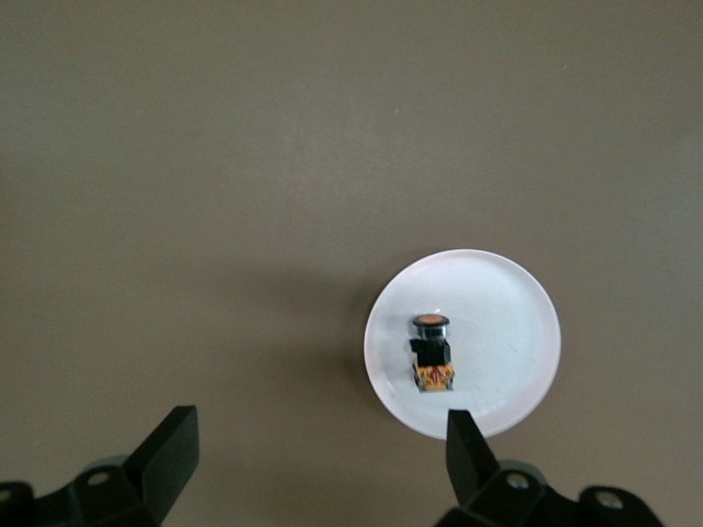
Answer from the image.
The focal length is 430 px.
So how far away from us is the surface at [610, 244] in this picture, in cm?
I'd estimate 40.4 cm.
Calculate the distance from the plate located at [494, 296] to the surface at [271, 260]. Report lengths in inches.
Looks like 8.5 in.
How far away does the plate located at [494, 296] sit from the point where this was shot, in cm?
Around 40.0 cm.
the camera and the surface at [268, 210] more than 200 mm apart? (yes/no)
yes
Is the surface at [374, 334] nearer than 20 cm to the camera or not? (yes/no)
no
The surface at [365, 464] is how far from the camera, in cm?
43.3 cm.
